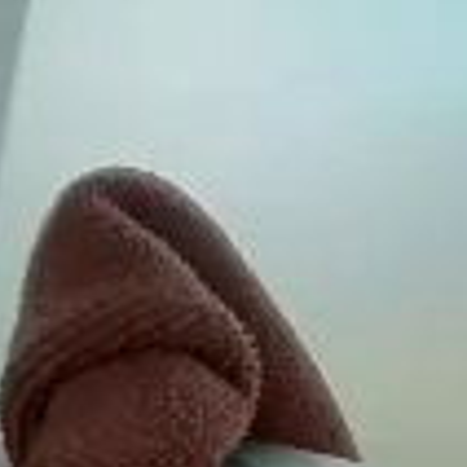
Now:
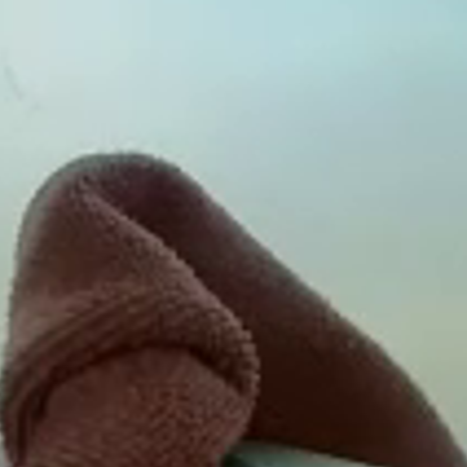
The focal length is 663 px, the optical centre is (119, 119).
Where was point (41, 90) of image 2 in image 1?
out of view
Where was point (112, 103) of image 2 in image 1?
out of view
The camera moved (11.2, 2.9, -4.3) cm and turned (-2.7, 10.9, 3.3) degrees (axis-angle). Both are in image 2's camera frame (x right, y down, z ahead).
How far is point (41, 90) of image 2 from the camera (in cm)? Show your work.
Same point in image 1: out of view, so can't triangulate
Depth ≈ 21.9 cm
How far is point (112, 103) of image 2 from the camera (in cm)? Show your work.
Same point in image 1: out of view, so can't triangulate
Depth ≈ 21.0 cm
